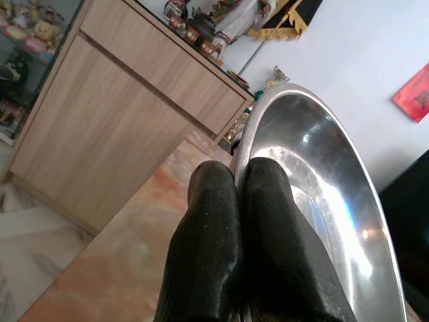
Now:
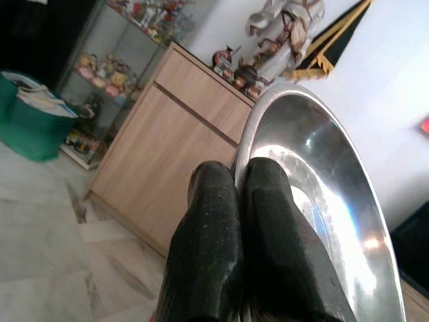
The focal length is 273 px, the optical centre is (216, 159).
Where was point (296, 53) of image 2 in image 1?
[264, 4]
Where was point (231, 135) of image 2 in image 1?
[182, 103]
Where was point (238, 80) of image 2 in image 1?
[189, 32]
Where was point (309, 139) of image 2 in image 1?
moved
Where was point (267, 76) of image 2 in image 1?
[229, 32]
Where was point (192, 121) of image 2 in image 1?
[132, 84]
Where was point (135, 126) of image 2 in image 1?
[60, 90]
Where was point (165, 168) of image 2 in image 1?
[102, 144]
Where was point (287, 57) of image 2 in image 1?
[253, 9]
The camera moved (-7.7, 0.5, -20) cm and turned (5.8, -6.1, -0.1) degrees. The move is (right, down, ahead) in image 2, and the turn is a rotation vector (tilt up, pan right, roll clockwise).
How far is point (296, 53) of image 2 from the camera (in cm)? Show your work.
In image 1: (264, 4)
Lens distortion: small
Corrected for the turn = (264, 4) rotated by (-5.8, 6.1, 0.1) degrees = (292, 36)
Disparity in y = 36 - 53 = -17 px
Pixels from centre = 36 - 159 = -123 px
Depth = (focal length × move down - pixels from centre × move ahead) / disparity = (273 × 0.5 - (-123) × (-20)) / (-17) = (136.5 - 2460) / (-17) = -2323.5 / (-17) = 136.7 cm
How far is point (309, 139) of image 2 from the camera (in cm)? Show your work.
In image 1: it moved, so can't triangulate
Depth by eye ≈ 20.1 cm
